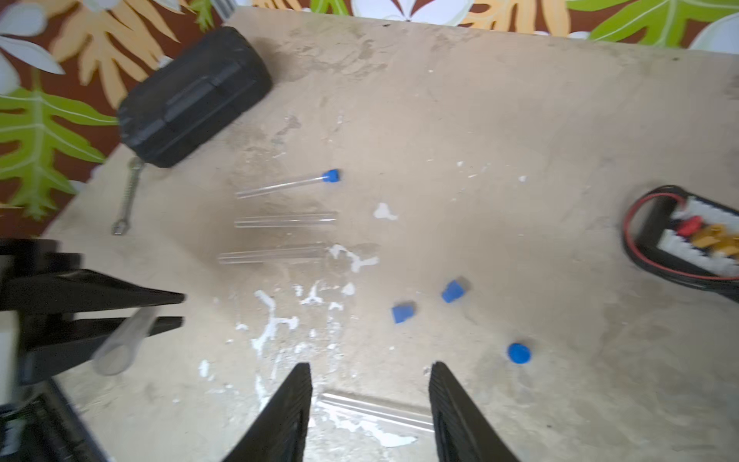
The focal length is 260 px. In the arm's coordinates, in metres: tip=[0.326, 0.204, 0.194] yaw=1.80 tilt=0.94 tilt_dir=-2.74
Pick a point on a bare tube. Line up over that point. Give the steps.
Bare tube: at (376, 412)
Where the gripper would land: (412, 371)
Offset right in the image ≈ -0.036 m
Offset up in the image ≈ -0.034 m
Image right, in the arm's axes = (cos(yaw), sin(yaw)) = (cos(1.80), sin(1.80)) = (-0.227, 0.974)
Image up, in the arm's axes = (-sin(yaw), cos(yaw)) = (-0.974, -0.227)
Move = offset right × image right + offset up × image up = -0.036 × (-0.227, 0.974) + (-0.034) × (-0.974, -0.227) = (0.041, -0.027) m
Goal = tip + move = (0.326, 0.204) + (0.041, -0.027) = (0.367, 0.177) m
Length of the move = √(0.041² + (-0.027)²) = 0.049 m
Already lined up (within 0.02 m)? 0.049 ≥ 0.02, so no
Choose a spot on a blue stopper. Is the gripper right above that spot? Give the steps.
Blue stopper: at (331, 176)
Where the gripper would land: (412, 371)
Offset right in the image ≈ -0.090 m
Offset up in the image ≈ 0.218 m
Image right, in the arm's axes = (cos(yaw), sin(yaw)) = (cos(1.80), sin(1.80)) = (-0.227, 0.974)
Image up, in the arm's axes = (-sin(yaw), cos(yaw)) = (-0.974, -0.227)
Move = offset right × image right + offset up × image up = -0.090 × (-0.227, 0.974) + 0.218 × (-0.974, -0.227) = (-0.192, -0.137) m
Goal = tip + move = (0.326, 0.204) + (-0.192, -0.137) = (0.134, 0.067) m
Length of the move = √((-0.192)² + (-0.137)²) = 0.236 m
Lined up (within 0.02 m)? 0.236 ≥ 0.02, so no
